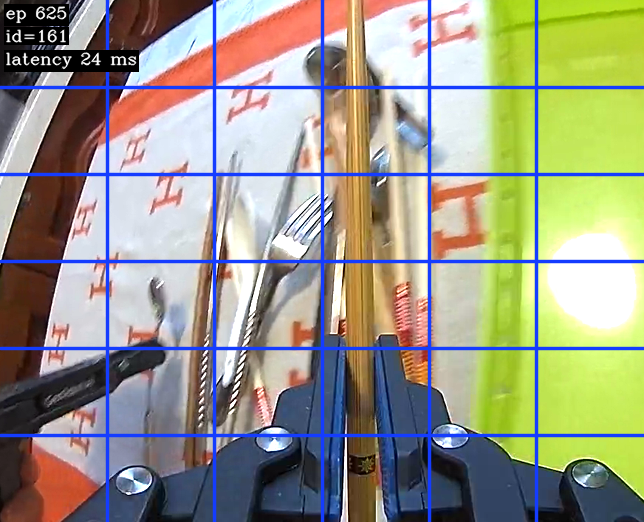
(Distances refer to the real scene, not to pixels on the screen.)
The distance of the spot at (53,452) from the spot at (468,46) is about 0.528 meters.
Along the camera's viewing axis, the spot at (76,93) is 0.623 meters out.
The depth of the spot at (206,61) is 0.458 meters.
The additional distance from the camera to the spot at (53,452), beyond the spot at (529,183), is 0.176 meters.
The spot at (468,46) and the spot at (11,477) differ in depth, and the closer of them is the spot at (11,477).
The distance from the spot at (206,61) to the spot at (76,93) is 0.322 meters.
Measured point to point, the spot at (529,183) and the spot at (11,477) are 0.305 meters apart.
